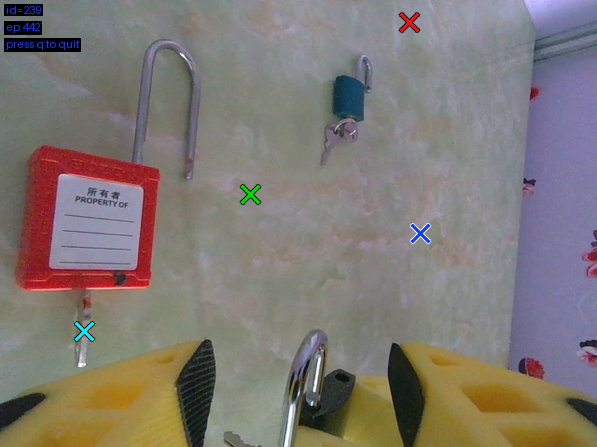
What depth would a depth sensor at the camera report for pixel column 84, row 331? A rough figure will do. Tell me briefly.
The range from the camera to pixel column 84, row 331 is 138 millimetres.

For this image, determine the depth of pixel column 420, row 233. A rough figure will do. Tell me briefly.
Pixel column 420, row 233 appears at a camera distance of 328 millimetres.

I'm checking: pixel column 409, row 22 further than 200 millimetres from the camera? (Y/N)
Y

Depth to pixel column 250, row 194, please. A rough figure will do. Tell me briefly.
Pixel column 250, row 194 has a depth from the camera of 194 millimetres.

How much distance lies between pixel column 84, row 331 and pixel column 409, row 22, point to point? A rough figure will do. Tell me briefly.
The straight-line distance between pixel column 84, row 331 and pixel column 409, row 22 is 328 millimetres.

